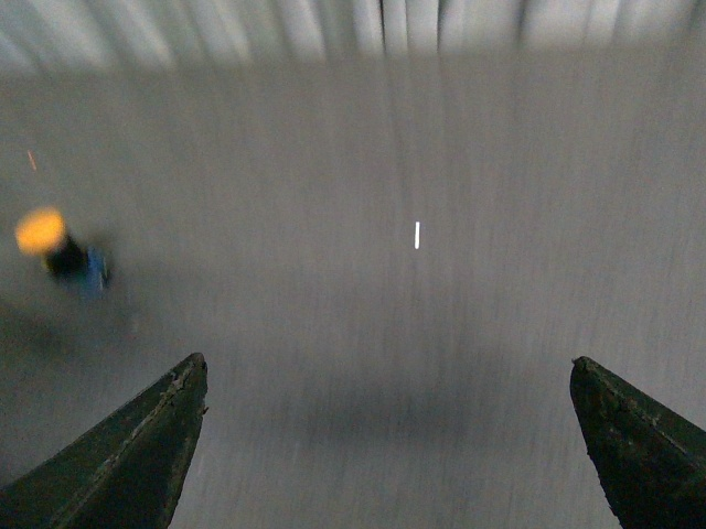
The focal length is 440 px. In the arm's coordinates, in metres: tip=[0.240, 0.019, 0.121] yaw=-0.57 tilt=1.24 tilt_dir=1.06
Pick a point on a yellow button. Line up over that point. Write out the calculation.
Yellow button: at (40, 231)
Where the gripper would land: (425, 527)
Gap right in the picture ≈ -0.282 m
Gap up in the picture ≈ 0.201 m
Picture right, in the arm's axes = (cos(yaw), sin(yaw)) = (cos(-0.57), sin(-0.57)) = (0.842, -0.540)
Picture up, in the arm's axes = (-sin(yaw), cos(yaw)) = (0.540, 0.842)
Move = gap right × picture right + gap up × picture up = -0.282 × (0.842, -0.540) + 0.201 × (0.540, 0.842) = (-0.129, 0.322) m
Target = tip + move = (0.240, 0.019) + (-0.129, 0.322) = (0.111, 0.341) m
Length of the move = √((-0.129)² + 0.322²) = 0.347 m
Already lined up (within 0.02 m)? 0.347 ≥ 0.02, so no
